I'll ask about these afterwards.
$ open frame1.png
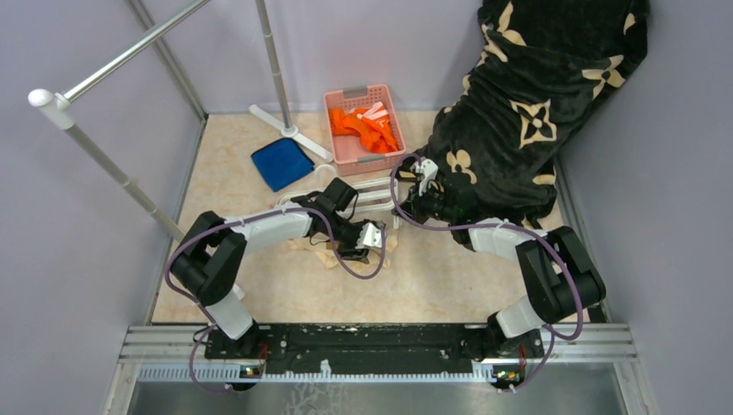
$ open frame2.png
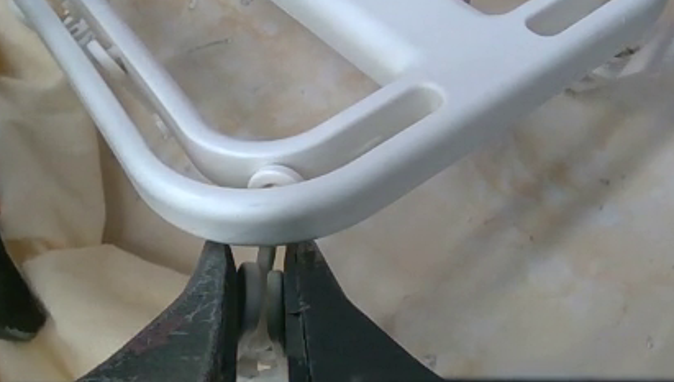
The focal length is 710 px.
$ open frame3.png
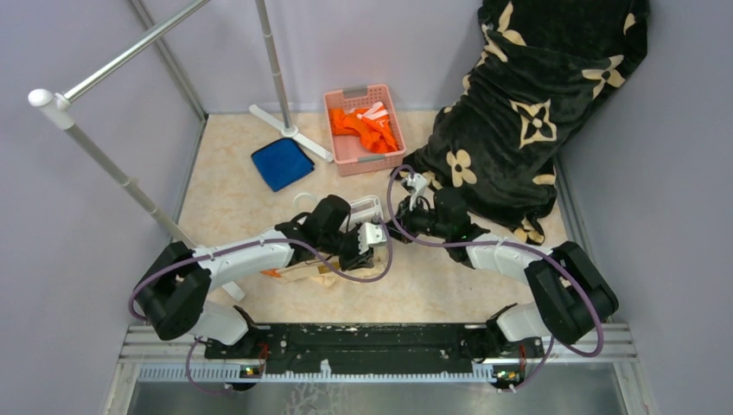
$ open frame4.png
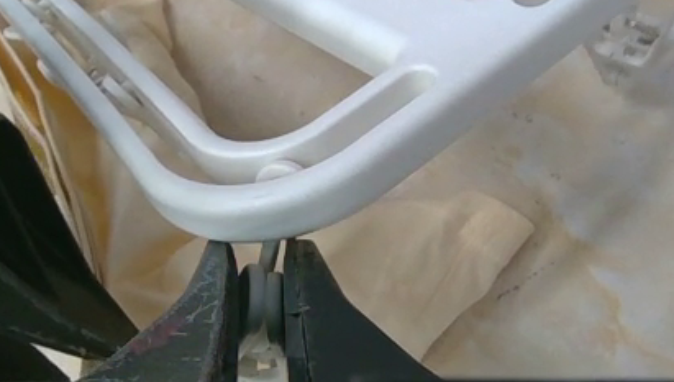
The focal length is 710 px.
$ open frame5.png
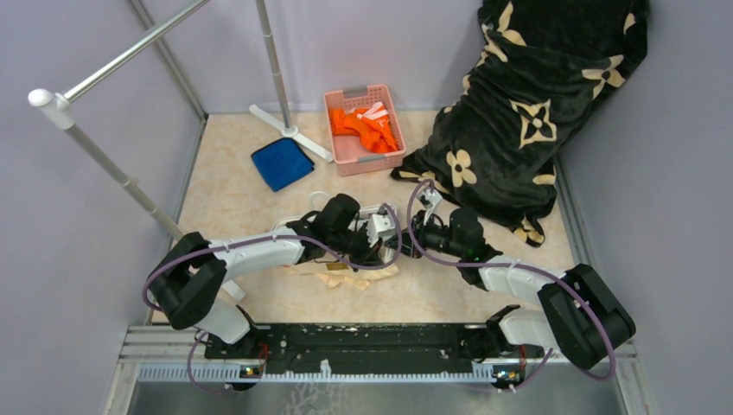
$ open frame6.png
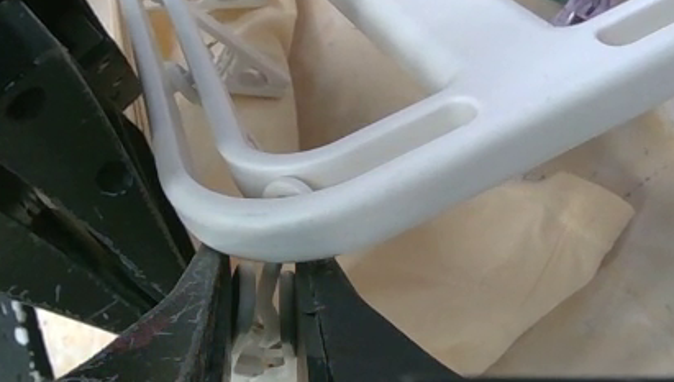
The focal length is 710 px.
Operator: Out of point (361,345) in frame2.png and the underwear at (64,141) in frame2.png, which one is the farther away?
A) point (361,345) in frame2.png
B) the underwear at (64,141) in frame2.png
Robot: B) the underwear at (64,141) in frame2.png
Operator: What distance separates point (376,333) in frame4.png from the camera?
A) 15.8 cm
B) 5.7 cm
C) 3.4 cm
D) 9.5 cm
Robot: D) 9.5 cm
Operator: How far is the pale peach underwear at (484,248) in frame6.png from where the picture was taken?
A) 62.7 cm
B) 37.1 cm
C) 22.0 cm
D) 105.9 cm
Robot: C) 22.0 cm
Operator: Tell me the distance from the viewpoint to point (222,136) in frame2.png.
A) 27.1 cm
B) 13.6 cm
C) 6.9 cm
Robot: B) 13.6 cm
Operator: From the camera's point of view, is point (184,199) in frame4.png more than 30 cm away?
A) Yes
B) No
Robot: B) No
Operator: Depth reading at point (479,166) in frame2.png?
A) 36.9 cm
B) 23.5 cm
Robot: B) 23.5 cm
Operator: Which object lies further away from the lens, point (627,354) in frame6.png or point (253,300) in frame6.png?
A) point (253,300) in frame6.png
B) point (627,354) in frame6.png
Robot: B) point (627,354) in frame6.png
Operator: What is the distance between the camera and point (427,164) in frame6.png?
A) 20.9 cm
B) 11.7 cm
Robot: B) 11.7 cm
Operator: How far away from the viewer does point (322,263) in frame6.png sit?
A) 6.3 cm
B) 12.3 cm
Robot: B) 12.3 cm
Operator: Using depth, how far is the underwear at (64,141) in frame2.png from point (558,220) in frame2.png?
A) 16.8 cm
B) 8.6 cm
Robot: A) 16.8 cm
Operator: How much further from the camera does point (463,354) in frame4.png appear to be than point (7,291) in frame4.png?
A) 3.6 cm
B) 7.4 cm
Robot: B) 7.4 cm
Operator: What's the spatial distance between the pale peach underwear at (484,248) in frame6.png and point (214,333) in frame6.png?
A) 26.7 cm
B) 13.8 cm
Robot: B) 13.8 cm
